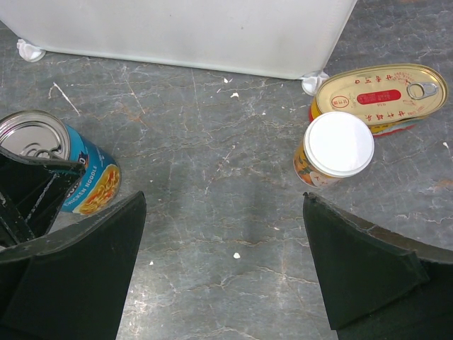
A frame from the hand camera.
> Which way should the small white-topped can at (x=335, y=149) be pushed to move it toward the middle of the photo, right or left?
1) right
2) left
2
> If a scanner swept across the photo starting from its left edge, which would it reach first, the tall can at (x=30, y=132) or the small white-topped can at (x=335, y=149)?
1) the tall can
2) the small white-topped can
1
